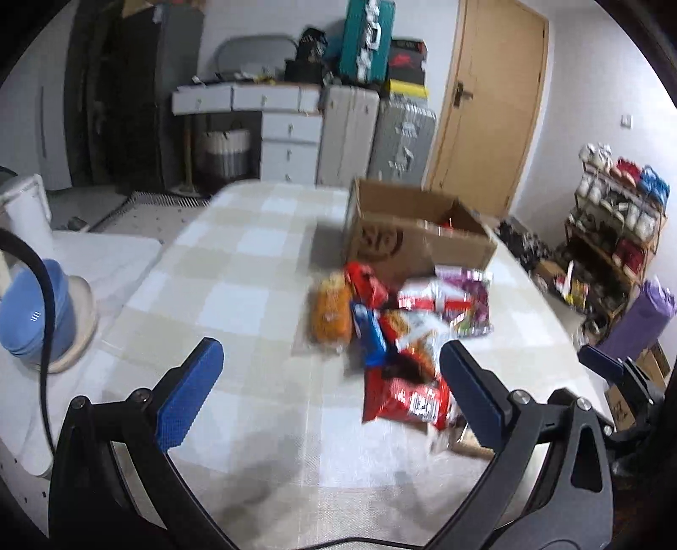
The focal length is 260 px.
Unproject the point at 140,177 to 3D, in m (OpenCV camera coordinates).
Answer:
(-1.418, -0.658, 1.431)

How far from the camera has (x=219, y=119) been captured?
1434mm

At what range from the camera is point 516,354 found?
296 millimetres

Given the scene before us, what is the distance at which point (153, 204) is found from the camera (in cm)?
147.8

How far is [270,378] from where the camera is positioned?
0.751ft

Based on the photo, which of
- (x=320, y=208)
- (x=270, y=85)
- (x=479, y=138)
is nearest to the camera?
(x=320, y=208)

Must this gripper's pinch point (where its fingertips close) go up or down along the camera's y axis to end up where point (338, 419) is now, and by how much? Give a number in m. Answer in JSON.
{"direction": "down", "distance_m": 0.104}

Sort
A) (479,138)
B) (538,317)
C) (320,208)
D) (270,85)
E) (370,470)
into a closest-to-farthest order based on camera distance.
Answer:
(370,470), (538,317), (320,208), (270,85), (479,138)

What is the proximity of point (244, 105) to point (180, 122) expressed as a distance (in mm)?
539

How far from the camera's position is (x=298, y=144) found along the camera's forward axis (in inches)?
60.32

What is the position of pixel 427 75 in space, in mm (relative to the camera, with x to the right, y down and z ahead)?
(776, -1605, 1631)

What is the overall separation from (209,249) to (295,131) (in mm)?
1378

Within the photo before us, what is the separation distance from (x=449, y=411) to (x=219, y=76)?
2.198 metres

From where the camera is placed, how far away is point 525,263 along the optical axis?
1.470m

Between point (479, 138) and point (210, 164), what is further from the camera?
point (479, 138)

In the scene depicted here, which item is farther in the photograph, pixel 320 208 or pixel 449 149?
pixel 449 149

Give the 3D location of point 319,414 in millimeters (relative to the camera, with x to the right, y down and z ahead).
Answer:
(-13, 133, 208)

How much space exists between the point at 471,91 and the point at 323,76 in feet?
4.518

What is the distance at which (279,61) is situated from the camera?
1.384 meters

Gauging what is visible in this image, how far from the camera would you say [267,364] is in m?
0.242

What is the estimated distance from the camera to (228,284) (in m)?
0.325

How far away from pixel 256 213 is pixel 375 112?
1.353 metres

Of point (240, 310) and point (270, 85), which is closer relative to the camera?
point (240, 310)

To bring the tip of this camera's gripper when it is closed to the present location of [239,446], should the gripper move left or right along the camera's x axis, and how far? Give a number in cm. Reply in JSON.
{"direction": "left", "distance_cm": 7.9}

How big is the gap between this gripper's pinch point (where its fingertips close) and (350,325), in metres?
0.132

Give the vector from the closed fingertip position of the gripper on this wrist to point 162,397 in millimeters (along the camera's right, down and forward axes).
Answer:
(-48, 2, -76)

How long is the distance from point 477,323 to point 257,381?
0.271 metres
